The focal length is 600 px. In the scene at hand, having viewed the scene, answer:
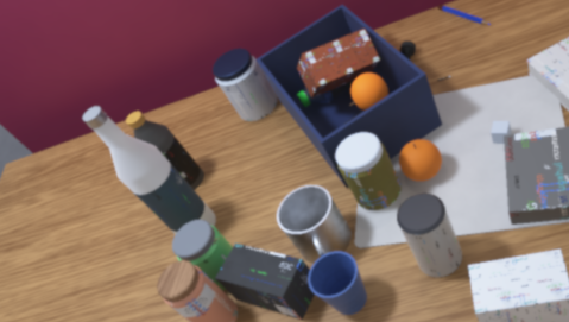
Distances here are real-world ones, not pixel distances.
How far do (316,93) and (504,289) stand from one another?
0.51 m

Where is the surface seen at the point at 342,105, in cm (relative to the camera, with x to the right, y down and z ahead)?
(11.3, -10.8, 114.9)

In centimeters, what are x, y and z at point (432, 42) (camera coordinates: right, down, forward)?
(29.5, -23.6, 116.7)

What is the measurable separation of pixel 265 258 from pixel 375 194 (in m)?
0.20

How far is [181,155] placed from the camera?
113.3 centimetres

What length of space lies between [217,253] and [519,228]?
45.4cm

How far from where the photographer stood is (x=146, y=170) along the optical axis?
0.96m

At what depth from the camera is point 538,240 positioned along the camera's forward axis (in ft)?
2.63

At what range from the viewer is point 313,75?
1036 mm

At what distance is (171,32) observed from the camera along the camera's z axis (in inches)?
54.79

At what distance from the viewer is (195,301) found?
857mm

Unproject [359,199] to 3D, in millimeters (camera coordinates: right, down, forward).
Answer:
(119, 61, 941)

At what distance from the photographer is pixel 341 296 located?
80.0 cm

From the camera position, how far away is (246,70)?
1.16 m

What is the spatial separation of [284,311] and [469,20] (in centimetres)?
68.2

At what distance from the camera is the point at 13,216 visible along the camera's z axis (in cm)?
137.2
